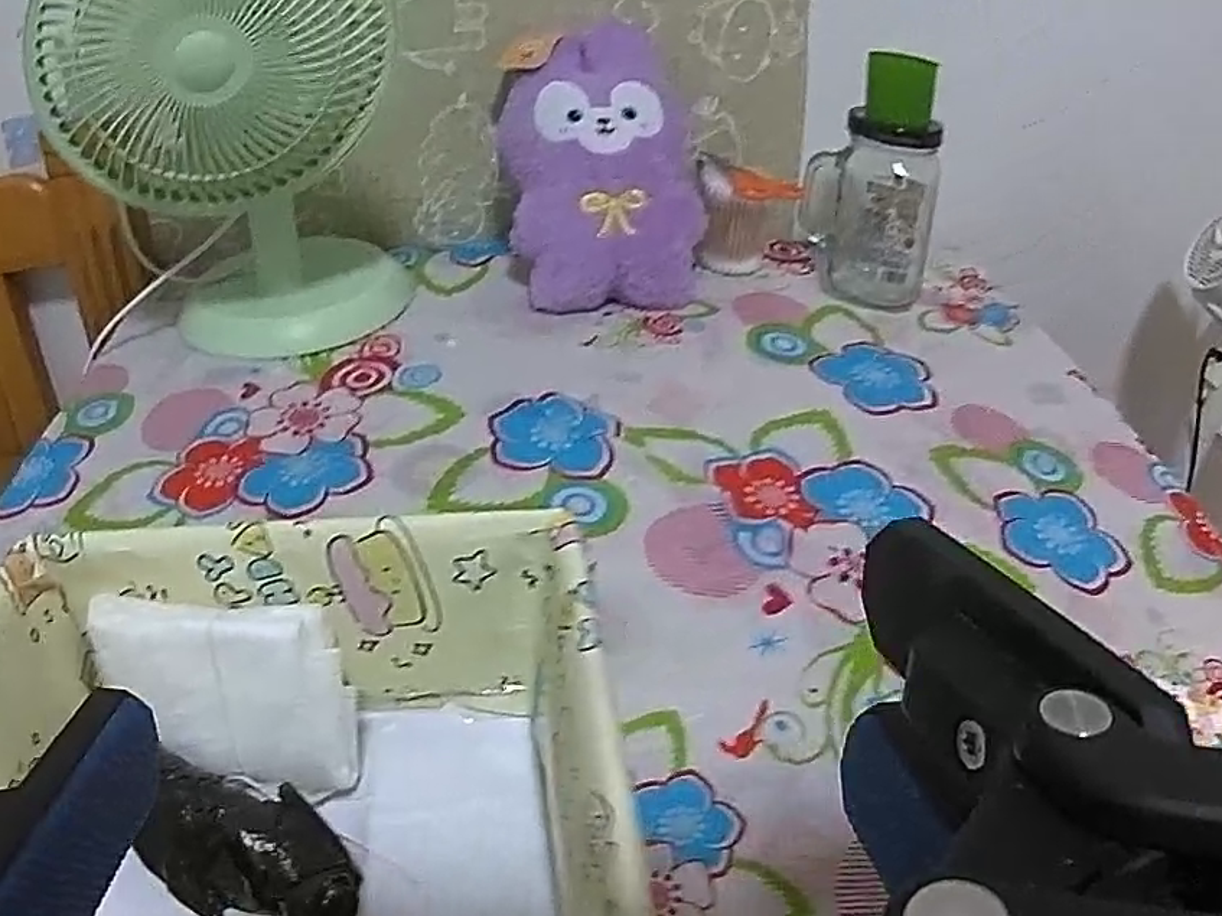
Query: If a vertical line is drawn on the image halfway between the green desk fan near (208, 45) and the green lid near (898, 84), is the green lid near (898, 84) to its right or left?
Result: right
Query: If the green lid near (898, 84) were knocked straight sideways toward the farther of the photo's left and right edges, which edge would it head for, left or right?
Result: left
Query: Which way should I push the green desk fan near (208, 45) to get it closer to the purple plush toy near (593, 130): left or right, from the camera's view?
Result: right
